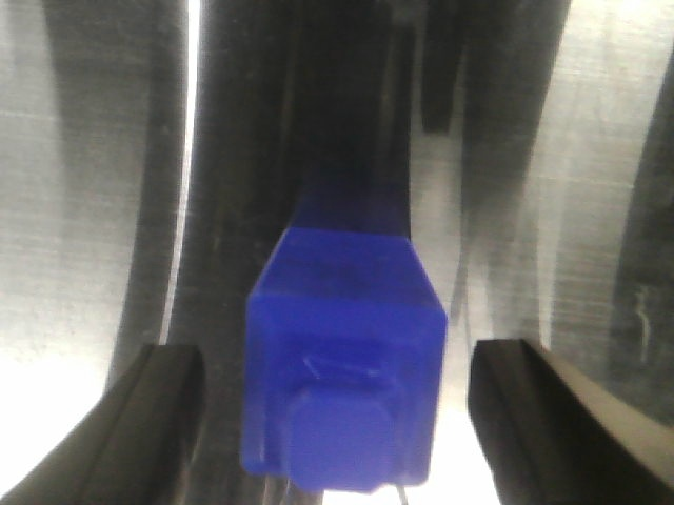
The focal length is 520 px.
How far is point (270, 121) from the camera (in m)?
0.18
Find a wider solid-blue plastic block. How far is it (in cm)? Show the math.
Pixel: (348, 320)
Edges: (246, 354), (439, 370)
Span in pixels = sqrt((439 - 246)^2 + (370 - 354)^2) = 194 px
Real span: about 4.4 cm
Distance from the camera = focal length * real span / span in pixels = 520 * 4.4 / 194 = 11.8 cm
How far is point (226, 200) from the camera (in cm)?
18.4
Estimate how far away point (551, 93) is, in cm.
17.3
